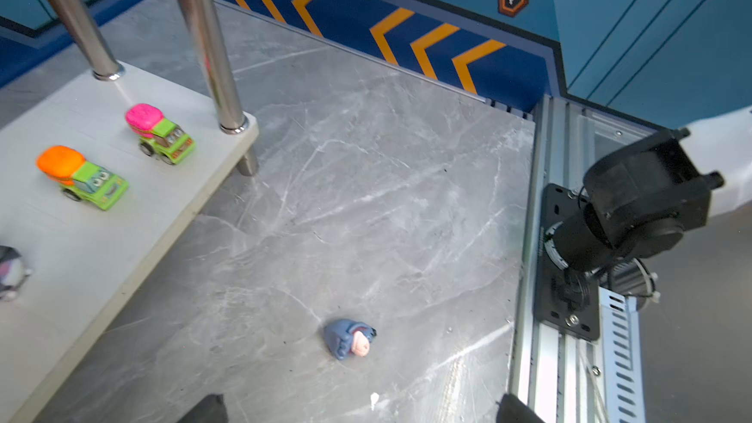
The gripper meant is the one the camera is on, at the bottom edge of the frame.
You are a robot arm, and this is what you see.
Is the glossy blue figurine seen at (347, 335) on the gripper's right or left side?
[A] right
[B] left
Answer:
B
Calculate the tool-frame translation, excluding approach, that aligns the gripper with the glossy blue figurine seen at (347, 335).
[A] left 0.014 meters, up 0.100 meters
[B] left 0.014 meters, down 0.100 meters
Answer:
B
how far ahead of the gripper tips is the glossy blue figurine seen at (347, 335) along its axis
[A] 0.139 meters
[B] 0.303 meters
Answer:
A
